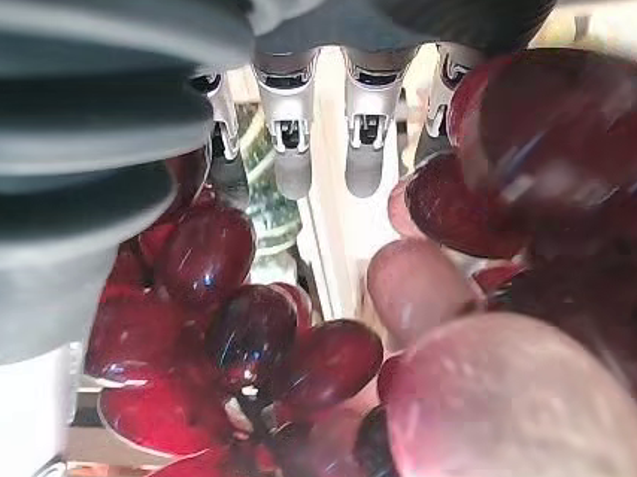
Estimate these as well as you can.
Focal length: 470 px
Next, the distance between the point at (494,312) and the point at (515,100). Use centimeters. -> 3.4
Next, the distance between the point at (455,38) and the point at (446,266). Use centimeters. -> 4.4
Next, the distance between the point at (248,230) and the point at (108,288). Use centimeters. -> 3.2
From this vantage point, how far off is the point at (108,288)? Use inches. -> 3.7
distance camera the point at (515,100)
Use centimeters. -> 7.9
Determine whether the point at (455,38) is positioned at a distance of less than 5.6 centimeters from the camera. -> nope
